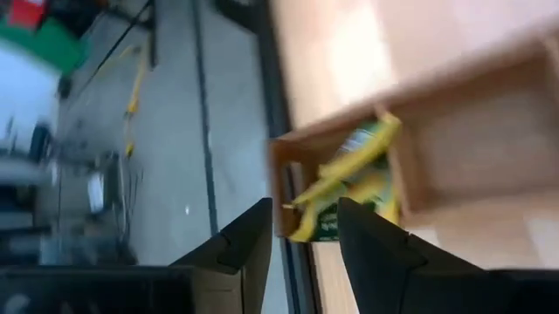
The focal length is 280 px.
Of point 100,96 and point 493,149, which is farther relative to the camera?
point 100,96

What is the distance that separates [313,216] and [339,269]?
0.216 feet

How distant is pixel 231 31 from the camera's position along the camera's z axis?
166.5cm

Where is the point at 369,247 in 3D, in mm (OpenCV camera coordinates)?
(25, 25, 82)

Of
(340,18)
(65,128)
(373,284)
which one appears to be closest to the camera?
(373,284)

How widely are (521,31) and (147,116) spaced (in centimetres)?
243.4

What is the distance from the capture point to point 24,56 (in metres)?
3.145

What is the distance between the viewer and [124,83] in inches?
102.68

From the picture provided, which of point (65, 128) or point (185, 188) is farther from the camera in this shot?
point (65, 128)

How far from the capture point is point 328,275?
231mm

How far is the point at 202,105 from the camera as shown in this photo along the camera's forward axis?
1771 mm

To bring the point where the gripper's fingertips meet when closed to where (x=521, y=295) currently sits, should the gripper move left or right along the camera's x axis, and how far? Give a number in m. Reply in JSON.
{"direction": "right", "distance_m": 0.021}

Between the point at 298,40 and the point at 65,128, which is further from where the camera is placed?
the point at 65,128

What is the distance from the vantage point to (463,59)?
183 mm

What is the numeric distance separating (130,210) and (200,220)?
3.137 ft

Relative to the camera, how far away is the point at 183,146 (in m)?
1.851

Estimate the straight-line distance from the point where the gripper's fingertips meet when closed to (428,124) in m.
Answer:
0.119

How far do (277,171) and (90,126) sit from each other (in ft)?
11.865

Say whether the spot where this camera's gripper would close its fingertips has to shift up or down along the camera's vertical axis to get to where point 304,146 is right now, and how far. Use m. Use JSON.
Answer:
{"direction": "up", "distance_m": 0.029}

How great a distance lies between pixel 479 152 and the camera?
167mm

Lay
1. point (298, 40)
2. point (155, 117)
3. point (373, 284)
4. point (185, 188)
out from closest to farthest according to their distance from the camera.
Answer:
1. point (373, 284)
2. point (298, 40)
3. point (185, 188)
4. point (155, 117)

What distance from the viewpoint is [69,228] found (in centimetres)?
259.3

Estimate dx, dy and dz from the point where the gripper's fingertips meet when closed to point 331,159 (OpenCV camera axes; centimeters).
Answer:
(2.9, -1.9, 11.7)

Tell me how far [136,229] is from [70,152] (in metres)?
1.792

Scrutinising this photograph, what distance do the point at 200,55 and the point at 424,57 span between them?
6.157ft

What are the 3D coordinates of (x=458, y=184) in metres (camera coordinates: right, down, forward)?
(0.108, 0.015, 0.172)

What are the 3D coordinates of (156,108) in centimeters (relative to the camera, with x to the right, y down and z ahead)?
(-95.9, -39.1, 216.0)
